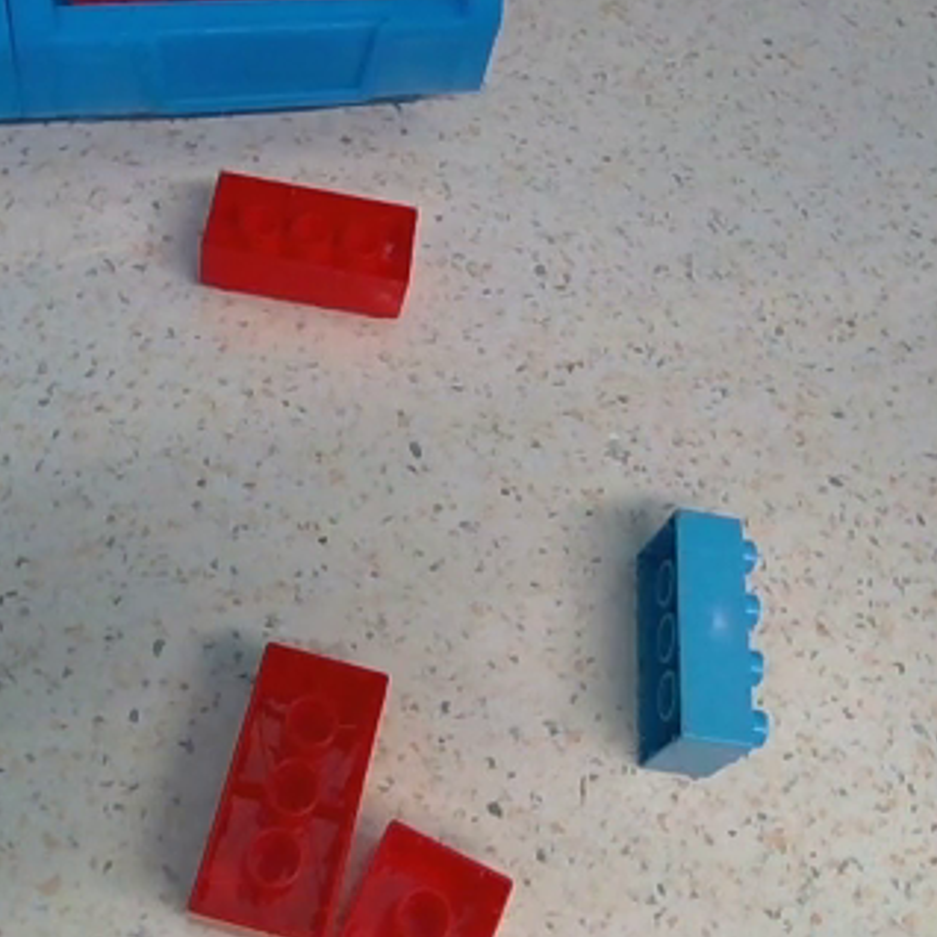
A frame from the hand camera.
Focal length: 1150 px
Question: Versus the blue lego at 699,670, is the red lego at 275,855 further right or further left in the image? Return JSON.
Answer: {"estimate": "left"}

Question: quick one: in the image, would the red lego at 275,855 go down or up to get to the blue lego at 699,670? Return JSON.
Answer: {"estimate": "up"}

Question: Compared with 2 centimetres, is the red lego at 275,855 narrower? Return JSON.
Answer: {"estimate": false}

